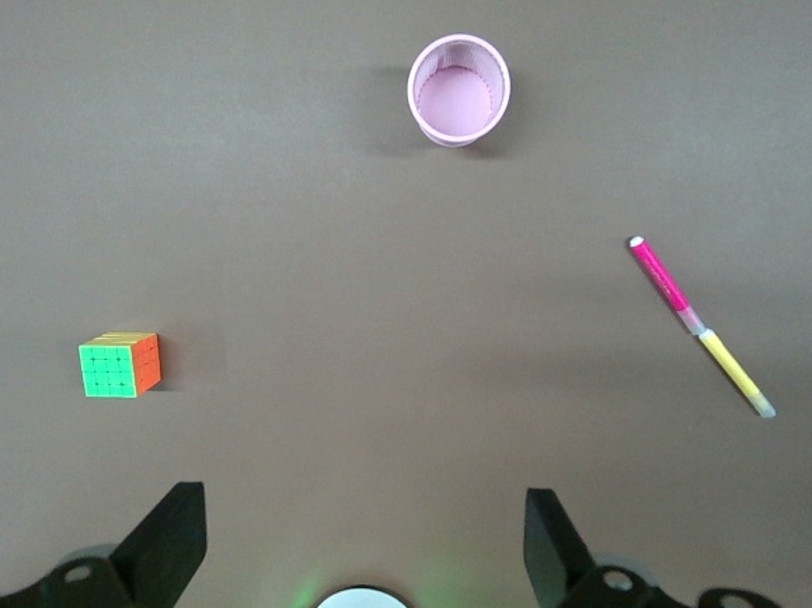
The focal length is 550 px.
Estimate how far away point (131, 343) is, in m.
0.593
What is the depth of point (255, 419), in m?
0.657
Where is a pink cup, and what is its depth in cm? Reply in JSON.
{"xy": [459, 80], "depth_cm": 55.6}
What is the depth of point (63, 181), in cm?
60.7
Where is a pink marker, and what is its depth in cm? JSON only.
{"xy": [640, 245], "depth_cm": 58.3}
